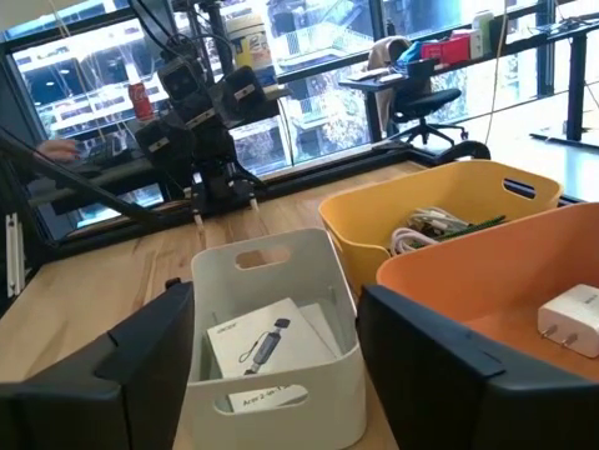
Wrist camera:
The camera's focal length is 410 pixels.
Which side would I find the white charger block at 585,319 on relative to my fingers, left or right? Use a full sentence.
The white charger block at 585,319 is positioned to the gripper's right.
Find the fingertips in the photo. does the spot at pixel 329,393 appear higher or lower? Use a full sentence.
In the photo, the spot at pixel 329,393 appears lower than the fingertips.
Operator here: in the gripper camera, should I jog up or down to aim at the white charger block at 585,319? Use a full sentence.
Per the wrist feed, pointing the jaws at the white charger block at 585,319 needs a move down.
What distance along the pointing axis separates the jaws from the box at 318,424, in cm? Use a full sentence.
The box at 318,424 lies ahead of the gripper tips, along the gripper axis, by 10.1cm.
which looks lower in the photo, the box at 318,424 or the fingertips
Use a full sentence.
In the photo, the box at 318,424 appears lower than the fingertips.
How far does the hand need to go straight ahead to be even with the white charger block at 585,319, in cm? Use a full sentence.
Counting only the direction the gripper points, the white charger block at 585,319 is ahead of the jaw tips by 14.4cm.
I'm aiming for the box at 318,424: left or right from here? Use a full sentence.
To bring the tool in line with the box at 318,424, nudge it right.
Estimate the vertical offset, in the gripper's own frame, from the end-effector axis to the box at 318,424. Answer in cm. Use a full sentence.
The TCP, moving up or down in the gripper's own frame to center on the box at 318,424, needs to go 15.1cm down.
